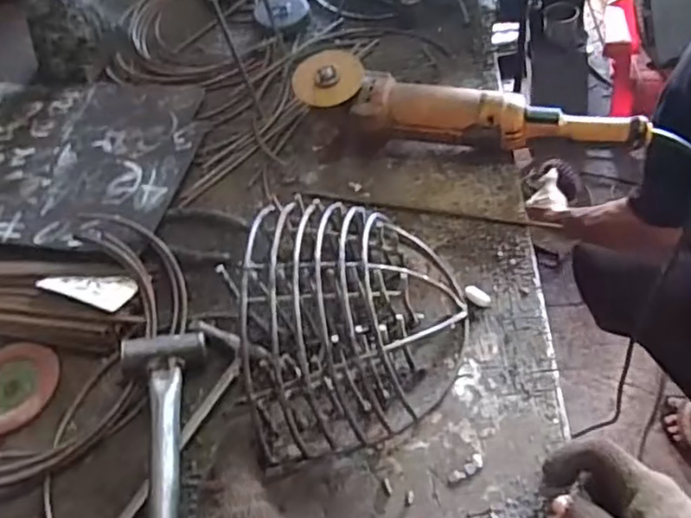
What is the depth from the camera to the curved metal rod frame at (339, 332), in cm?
56.1
